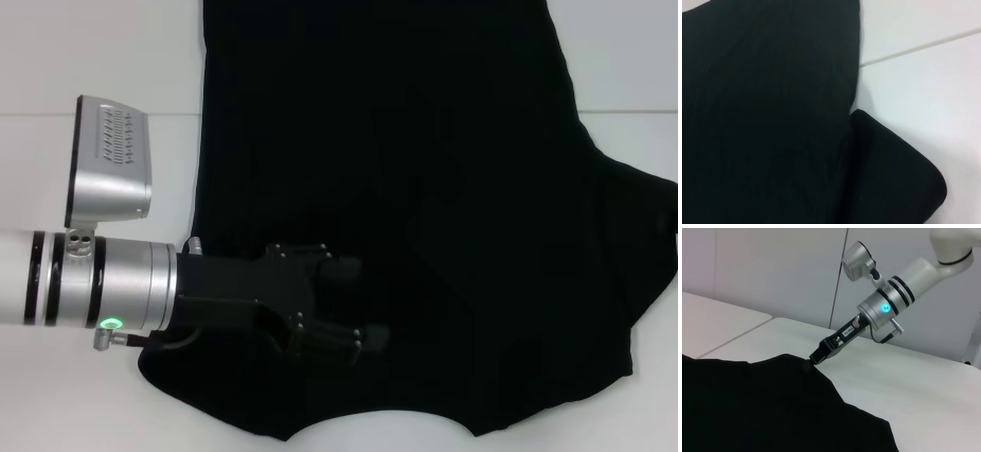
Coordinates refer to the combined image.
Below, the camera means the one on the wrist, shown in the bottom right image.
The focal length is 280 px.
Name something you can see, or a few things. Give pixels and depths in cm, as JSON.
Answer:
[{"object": "black shirt", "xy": [752, 405], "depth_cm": 41.9}]

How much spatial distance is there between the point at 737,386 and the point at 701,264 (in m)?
0.576

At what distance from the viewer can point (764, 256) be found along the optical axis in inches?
32.65

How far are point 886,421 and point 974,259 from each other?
20.42 inches

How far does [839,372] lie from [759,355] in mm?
169

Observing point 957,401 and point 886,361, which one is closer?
point 957,401

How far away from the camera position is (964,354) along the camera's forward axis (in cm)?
81.7

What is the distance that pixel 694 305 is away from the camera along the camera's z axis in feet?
2.641

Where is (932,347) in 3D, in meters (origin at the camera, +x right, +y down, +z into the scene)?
(0.297, 0.017, 0.818)

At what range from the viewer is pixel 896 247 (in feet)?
2.458

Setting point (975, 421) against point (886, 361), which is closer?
point (975, 421)

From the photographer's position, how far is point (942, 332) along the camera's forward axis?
31.46 inches

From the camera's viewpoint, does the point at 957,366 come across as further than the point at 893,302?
Yes

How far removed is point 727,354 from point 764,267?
0.365 meters

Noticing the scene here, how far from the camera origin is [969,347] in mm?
812

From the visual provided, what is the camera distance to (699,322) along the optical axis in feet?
2.283

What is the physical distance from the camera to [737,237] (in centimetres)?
82.6

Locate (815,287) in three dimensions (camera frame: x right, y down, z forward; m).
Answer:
(-0.037, -0.160, 0.831)
